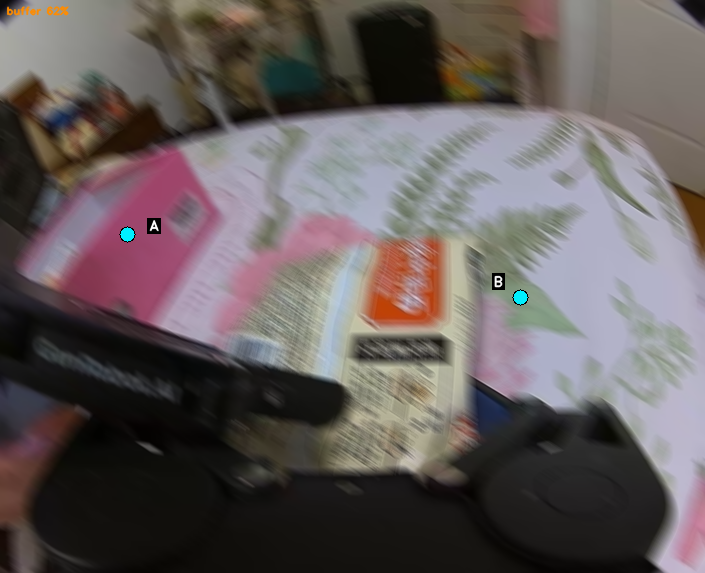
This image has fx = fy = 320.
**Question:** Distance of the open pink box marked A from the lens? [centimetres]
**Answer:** 25.2

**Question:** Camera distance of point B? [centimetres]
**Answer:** 20.7

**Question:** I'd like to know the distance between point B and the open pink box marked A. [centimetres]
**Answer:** 33.2

